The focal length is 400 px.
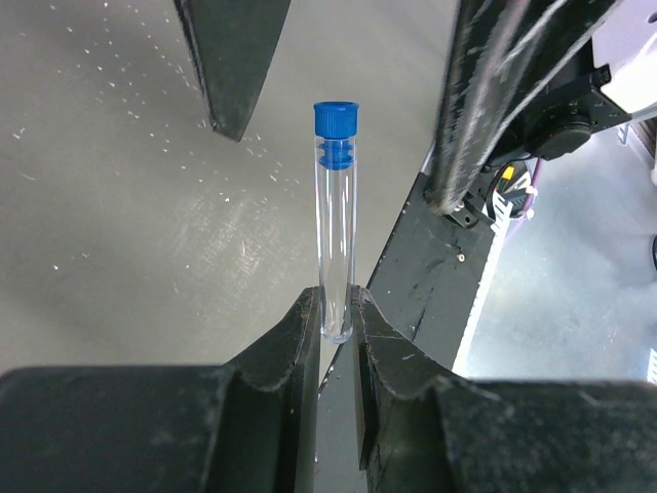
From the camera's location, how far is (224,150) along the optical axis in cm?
29.0

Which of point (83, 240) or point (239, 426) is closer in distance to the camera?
point (239, 426)

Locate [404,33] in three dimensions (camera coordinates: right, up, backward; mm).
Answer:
(73, 219, -408)

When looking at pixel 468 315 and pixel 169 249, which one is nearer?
pixel 169 249

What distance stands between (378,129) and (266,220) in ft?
0.478

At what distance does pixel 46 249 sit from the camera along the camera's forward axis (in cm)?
22.7

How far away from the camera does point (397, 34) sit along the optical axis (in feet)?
1.321

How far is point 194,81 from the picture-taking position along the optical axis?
0.286 meters

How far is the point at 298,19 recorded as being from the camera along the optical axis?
34.1 centimetres

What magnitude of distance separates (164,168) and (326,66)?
6.78 inches

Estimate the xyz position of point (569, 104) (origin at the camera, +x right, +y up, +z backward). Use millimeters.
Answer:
(180, 109, -303)

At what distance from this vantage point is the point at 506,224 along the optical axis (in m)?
0.445

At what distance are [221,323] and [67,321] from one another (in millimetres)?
89

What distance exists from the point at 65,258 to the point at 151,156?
3.23 inches

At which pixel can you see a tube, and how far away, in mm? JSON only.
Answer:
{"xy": [337, 206], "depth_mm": 125}

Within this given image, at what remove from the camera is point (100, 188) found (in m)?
0.245

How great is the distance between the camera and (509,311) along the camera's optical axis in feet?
1.390

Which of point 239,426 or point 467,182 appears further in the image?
point 467,182
